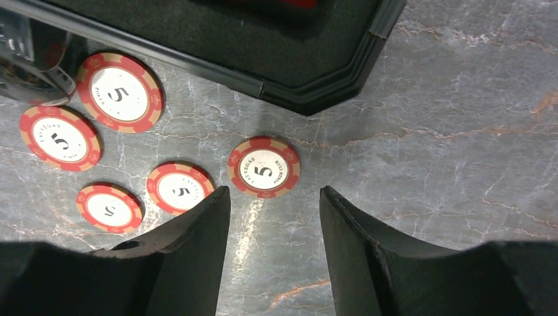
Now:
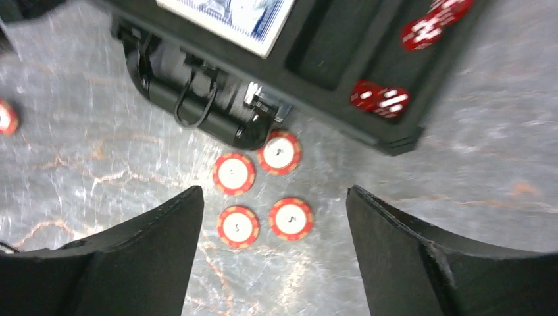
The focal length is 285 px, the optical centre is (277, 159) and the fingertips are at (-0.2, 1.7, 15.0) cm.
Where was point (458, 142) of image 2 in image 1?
[452, 30]
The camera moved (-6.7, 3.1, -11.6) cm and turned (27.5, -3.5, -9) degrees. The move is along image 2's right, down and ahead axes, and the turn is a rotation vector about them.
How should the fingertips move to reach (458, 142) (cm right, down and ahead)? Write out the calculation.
In image 1: (452, 30)
Lens distortion: small
Corrected for the turn = (452, 30) rotated by (-27.5, 3.5, 9) degrees = (471, 201)
Shift in y = 201 - 142 = 59 px
Pixels from centre = 201 - 159 = 42 px
Depth = (focal length * move down - pixels from centre * move ahead) / shift = (285 * 3.1 - 42 * (-11.6)) / 59 = (883.5 - (-487.2)) / 59 = 1370.7 / 59 = 23.2 cm
Right of the camera = (x - centre x) * depth / focal length = (458 - 277) * 23.2 / 285 = 14.7 cm
Down from the camera = (y - centre y) * depth / focal length = (142 - 159) * 23.2 / 285 = -1.4 cm
Offset = (right, down, depth) - fingertips = (14.7, -1.4, 23.2) - (-0.2, 1.7, 15.0) = (14.9, -3.1, 8.2) cm
Between the fingers? no
